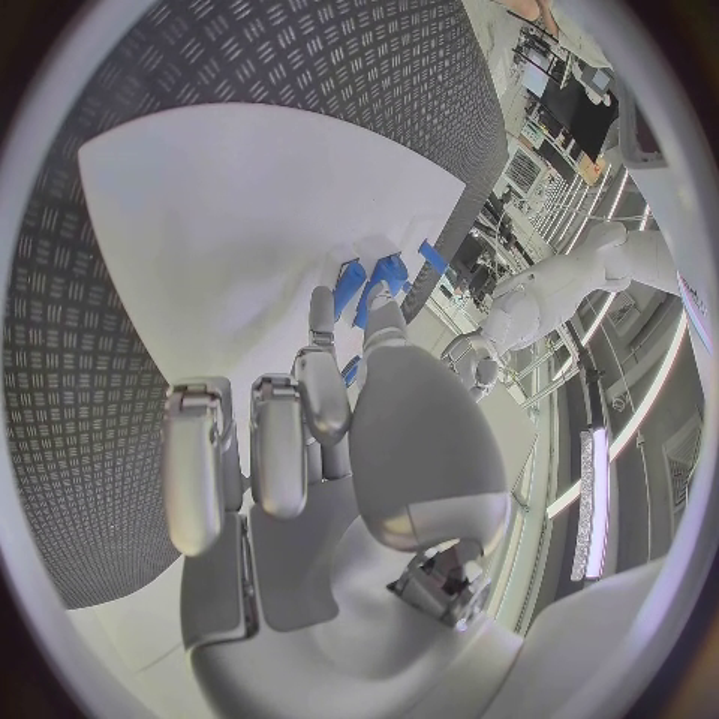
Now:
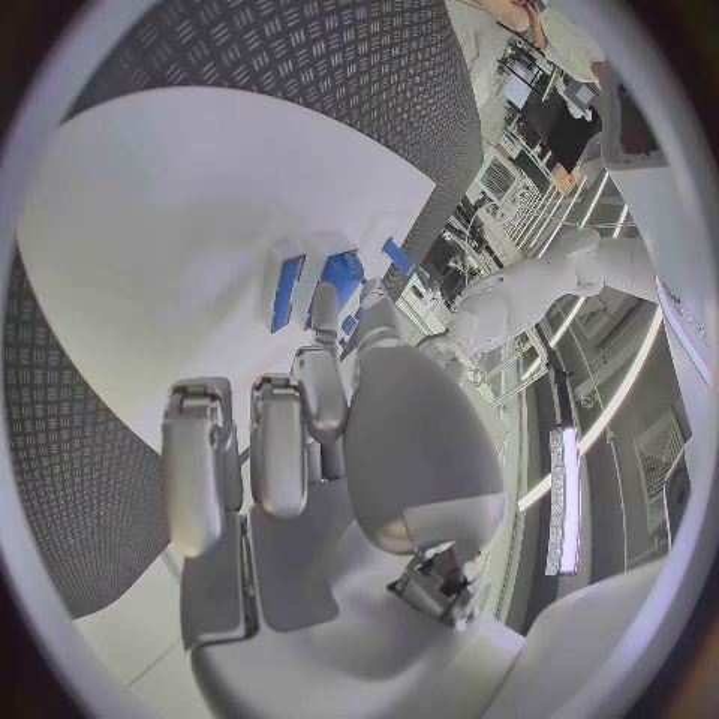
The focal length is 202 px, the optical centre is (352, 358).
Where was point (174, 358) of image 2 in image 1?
[238, 351]
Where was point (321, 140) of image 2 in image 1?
[372, 154]
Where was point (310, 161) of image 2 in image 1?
[364, 173]
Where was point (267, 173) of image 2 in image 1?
[330, 184]
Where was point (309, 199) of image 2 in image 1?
[361, 208]
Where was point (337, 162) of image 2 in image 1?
[385, 173]
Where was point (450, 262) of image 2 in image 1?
[478, 260]
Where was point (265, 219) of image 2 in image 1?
[326, 225]
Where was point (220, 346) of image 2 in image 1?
[278, 341]
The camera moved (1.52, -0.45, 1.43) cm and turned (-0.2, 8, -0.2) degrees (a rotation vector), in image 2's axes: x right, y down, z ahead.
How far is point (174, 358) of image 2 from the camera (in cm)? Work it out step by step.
Match in image 1: (238, 351)
Lens distortion: too large to triangulate
Estimated depth ≈ 9.0 cm
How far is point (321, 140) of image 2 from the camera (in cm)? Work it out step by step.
Match in image 1: (372, 154)
Lens distortion: too large to triangulate
Estimated depth ≈ 8.1 cm
